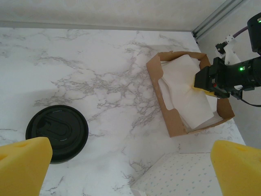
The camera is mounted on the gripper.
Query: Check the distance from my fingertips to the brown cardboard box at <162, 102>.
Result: Approx. 0.319 m
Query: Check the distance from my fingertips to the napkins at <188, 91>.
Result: Approx. 0.357 m
